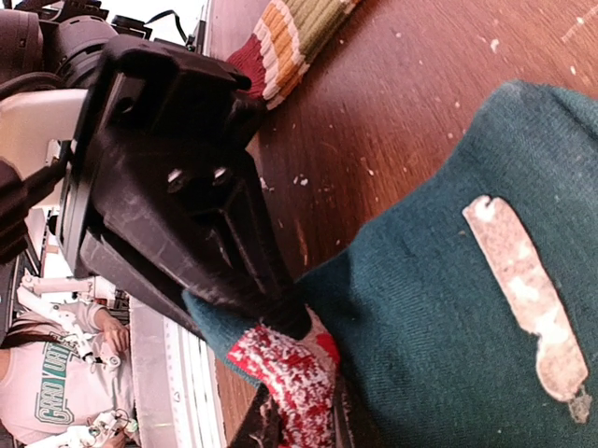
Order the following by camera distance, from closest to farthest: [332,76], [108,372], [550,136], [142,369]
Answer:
[550,136]
[332,76]
[142,369]
[108,372]

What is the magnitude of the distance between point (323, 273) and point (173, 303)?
50 mm

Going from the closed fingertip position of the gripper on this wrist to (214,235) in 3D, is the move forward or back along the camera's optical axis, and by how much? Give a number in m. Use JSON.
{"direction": "forward", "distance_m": 0.030}

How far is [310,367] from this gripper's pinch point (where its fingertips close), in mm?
24

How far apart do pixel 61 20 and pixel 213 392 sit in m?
0.266

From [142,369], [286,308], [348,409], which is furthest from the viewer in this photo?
[142,369]

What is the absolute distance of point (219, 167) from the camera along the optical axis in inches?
4.46

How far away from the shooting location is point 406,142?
9.1 centimetres

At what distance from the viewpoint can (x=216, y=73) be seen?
0.104 metres

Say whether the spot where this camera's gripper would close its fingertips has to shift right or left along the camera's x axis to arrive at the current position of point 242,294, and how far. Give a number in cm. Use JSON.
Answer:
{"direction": "left", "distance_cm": 1.9}

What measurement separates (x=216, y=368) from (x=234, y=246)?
0.121m

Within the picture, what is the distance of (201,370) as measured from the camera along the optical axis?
0.214 meters

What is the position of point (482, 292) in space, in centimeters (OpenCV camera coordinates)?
(3.9, 1.5, 6.1)

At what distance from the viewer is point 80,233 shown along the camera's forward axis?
0.094 m

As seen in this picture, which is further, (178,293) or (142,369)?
(142,369)

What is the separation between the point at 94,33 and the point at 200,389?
0.250 metres

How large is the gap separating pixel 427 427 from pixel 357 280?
4.7 cm

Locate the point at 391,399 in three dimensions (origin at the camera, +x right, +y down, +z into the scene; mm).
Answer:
(24, 47, 73)

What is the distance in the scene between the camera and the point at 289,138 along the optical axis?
0.148m

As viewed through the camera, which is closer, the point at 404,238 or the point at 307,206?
the point at 404,238

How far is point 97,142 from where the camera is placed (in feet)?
0.271

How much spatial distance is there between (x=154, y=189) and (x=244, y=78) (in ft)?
0.198

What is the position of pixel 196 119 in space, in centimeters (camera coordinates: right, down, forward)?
(-3.9, -3.8, 10.9)

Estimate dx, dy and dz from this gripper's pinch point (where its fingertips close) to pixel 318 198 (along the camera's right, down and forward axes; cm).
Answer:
(0.4, -6.4, 3.2)

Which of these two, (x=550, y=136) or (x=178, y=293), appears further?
(x=178, y=293)

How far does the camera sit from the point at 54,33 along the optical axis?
4.74 inches

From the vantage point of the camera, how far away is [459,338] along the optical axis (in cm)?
6.3
